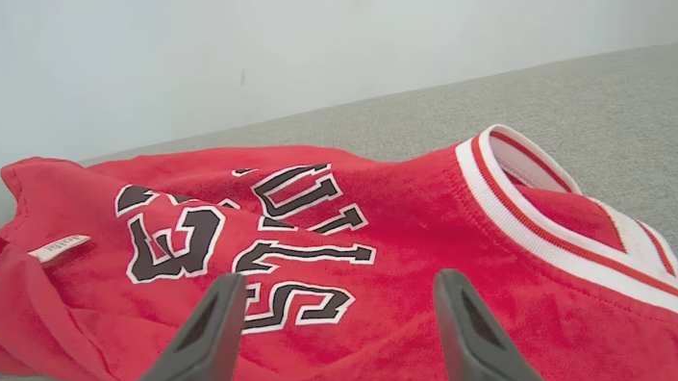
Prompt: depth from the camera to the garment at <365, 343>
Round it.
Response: 0.18 meters

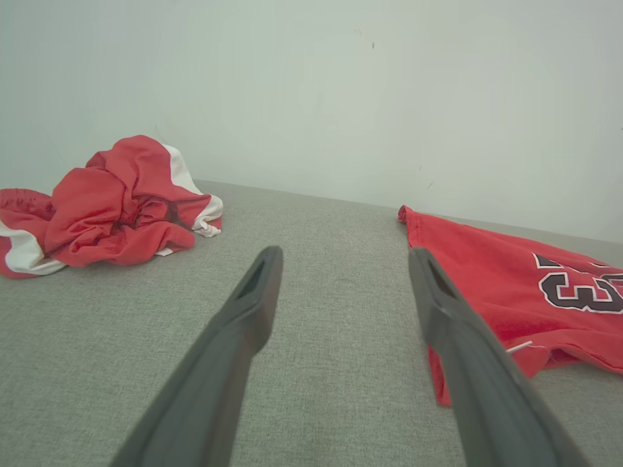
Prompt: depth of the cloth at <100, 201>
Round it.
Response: 0.30 meters

